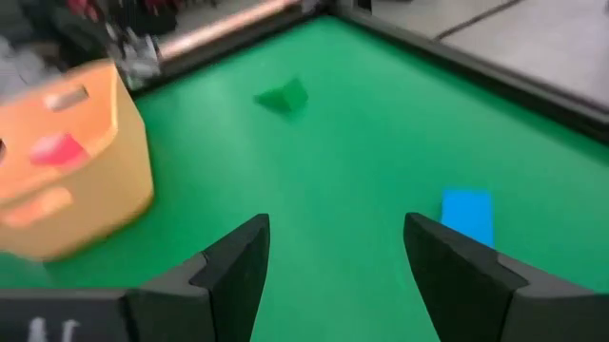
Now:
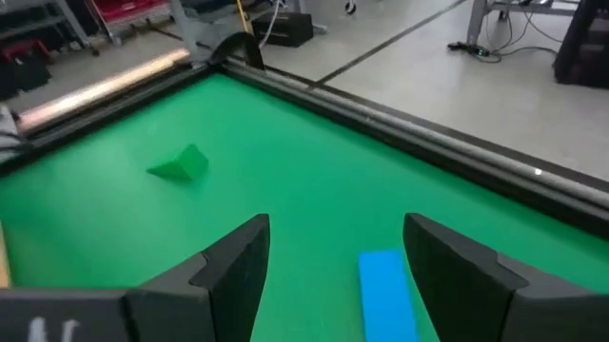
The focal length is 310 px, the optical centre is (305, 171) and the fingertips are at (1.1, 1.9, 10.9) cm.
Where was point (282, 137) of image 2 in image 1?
[382, 79]
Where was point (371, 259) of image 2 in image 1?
[457, 199]
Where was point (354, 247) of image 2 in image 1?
[442, 187]
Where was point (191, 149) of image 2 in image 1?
[294, 83]
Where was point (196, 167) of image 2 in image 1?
[296, 99]
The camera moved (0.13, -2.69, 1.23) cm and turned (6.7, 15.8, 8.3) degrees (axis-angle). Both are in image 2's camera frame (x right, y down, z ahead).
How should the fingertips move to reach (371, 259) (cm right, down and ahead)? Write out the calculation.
Match in image 1: (457, 199)
Lens distortion: small
With the camera's turn undone = (457, 199) rotated by (-6.7, -15.8, -8.3) degrees = (368, 217)
Parallax in y = 217 - 259 = -42 px
Pixels from centre = 217 - 171 = 46 px
Depth = (focal length * move down - pixels from centre * move ahead) / parallax = (310 * (-2.69) - 46 * 1.23) / (-42) = (-833.9 - 56.58) / (-42) = -890.48 / (-42) = 21.2 cm
Right of the camera = (x - centre x) * depth / focal length = (371 - 305) * 21.2 / 310 = 4.5 cm
Down from the camera = (y - centre y) * depth / focal length = (259 - 171) * 21.2 / 310 = 6.0 cm
From the fingertips = (right, down, depth) - fingertips = (4.5, 6.0, 21.2) - (1.1, 1.9, 10.9) = (3.4, 4.1, 10.3) cm
Between the fingers? no
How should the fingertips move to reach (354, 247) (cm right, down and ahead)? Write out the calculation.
Match in image 1: (442, 187)
Lens distortion: small
With the camera's turn undone = (442, 187) rotated by (-6.7, -15.8, -8.3) degrees = (353, 208)
Parallax in y = 208 - 247 = -39 px
Pixels from centre = 208 - 171 = 37 px
Depth = (focal length * move down - pixels from centre * move ahead) / parallax = (310 * (-2.69) - 37 * 1.23) / (-39) = (-833.9 - 45.51) / (-39) = -879.41 / (-39) = 22.5 cm
Right of the camera = (x - centre x) * depth / focal length = (354 - 305) * 22.5 / 310 = 3.6 cm
Down from the camera = (y - centre y) * depth / focal length = (247 - 171) * 22.5 / 310 = 5.5 cm
From the fingertips = (right, down, depth) - fingertips = (3.6, 5.5, 22.5) - (1.1, 1.9, 10.9) = (2.5, 3.6, 11.6) cm
Between the fingers? no
